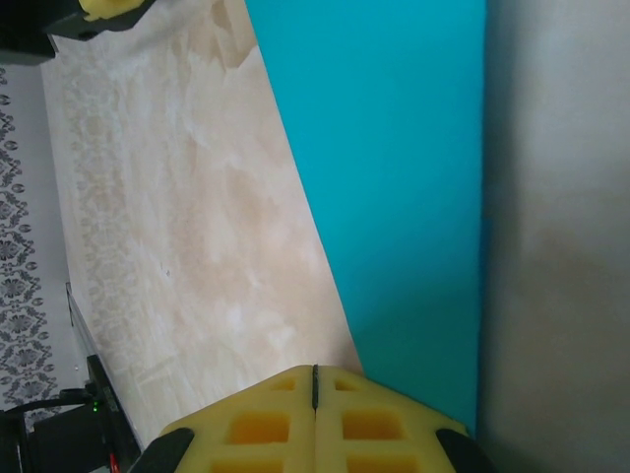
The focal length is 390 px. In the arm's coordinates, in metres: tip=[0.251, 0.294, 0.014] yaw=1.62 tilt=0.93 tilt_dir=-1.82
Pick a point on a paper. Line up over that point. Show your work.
Paper: pixel (395, 177)
Where the gripper would land: (336, 378)
Gap right in the picture ~ 0.019 m
Gap up in the picture ~ 0.051 m
Picture right, in the arm's axes = (cos(yaw), sin(yaw)) = (cos(1.62), sin(1.62)) = (-0.049, 0.999)
Picture up, in the arm's axes = (-sin(yaw), cos(yaw)) = (-0.999, -0.049)
Move = gap right * picture right + gap up * picture up = 0.019 * (-0.049, 0.999) + 0.051 * (-0.999, -0.049) = (-0.052, 0.016) m
Target = tip + move = (0.251, 0.294) + (-0.052, 0.016) = (0.199, 0.310) m
Distance to move = sqrt((-0.052)**2 + 0.016**2) = 0.054 m
Lined up already (within 0.02 m)? 0.054 >= 0.02, so no
